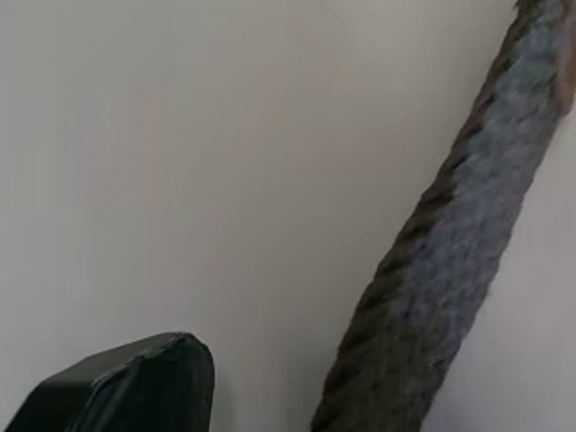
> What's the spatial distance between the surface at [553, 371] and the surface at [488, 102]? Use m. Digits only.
0.041
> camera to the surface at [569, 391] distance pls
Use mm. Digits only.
96
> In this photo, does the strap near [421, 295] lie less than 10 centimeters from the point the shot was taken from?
Yes.
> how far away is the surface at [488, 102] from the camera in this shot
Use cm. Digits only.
8.3
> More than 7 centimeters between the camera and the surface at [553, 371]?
Yes.
